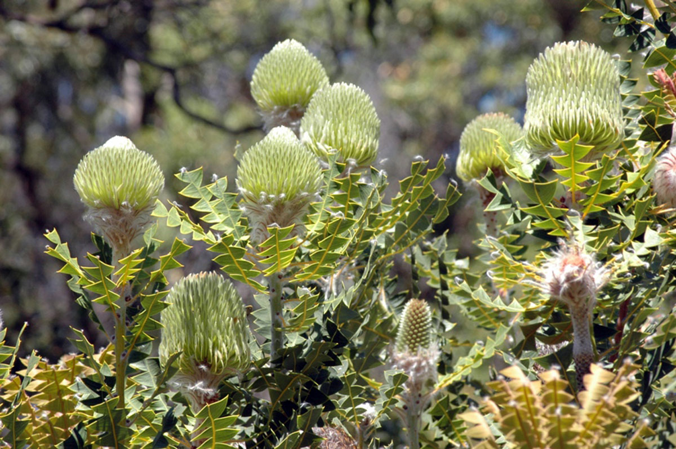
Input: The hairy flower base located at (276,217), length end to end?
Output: ~5.3 cm
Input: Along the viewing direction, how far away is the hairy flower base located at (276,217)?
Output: ~98.5 cm
